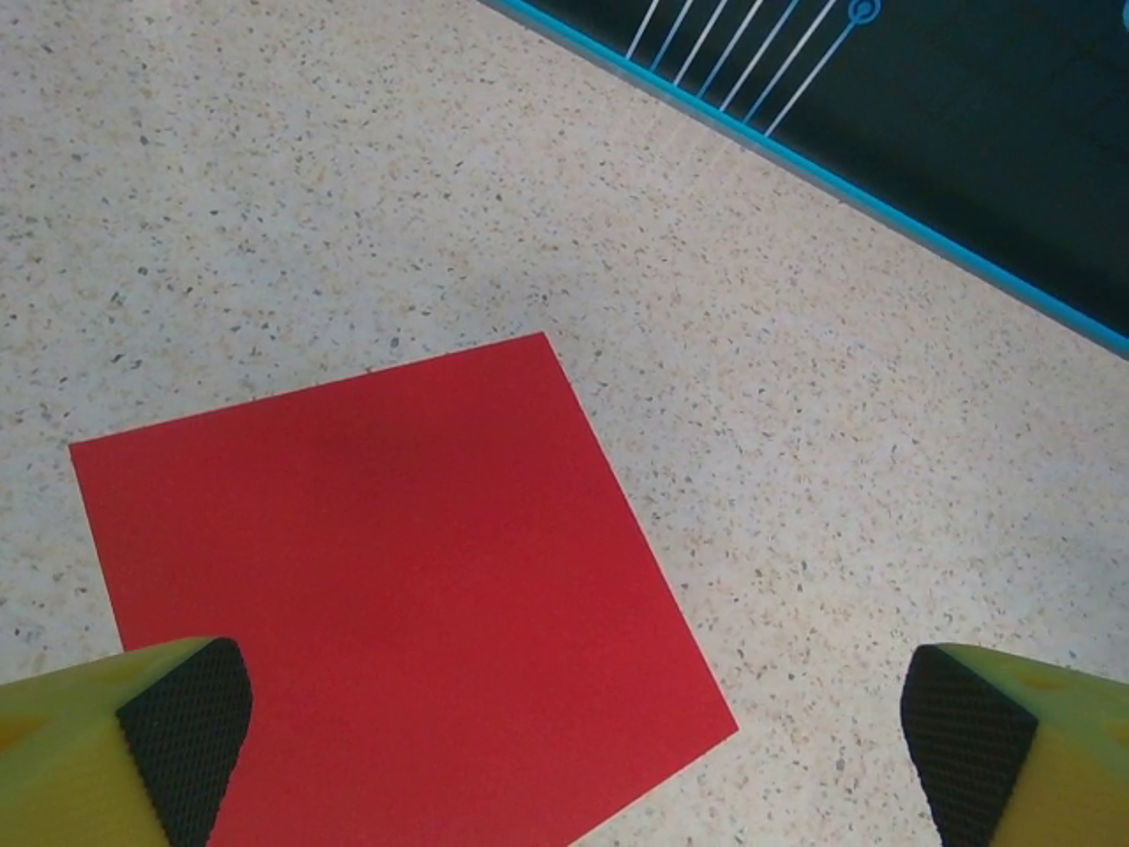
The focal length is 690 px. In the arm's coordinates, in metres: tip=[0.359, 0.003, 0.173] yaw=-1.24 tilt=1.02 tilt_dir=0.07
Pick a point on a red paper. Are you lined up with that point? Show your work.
Red paper: at (413, 542)
Where the gripper would land if it went straight down: (386, 740)
Gap right in the picture ≈ 0.002 m
Gap up in the picture ≈ 0.069 m
Picture right, in the arm's axes = (cos(yaw), sin(yaw)) = (cos(-1.24), sin(-1.24)) = (0.325, -0.946)
Picture up, in the arm's axes = (-sin(yaw), cos(yaw)) = (0.946, 0.325)
Move = gap right · picture right + gap up · picture up = 0.002 · (0.325, -0.946) + 0.069 · (0.946, 0.325) = (0.066, 0.021) m
Target = tip + move = (0.359, 0.003) + (0.066, 0.021) = (0.425, 0.024) m
Distance to move = √(0.066² + 0.021²) = 0.069 m
Lined up (within 0.02 m)? 0.069 ≥ 0.02, so no
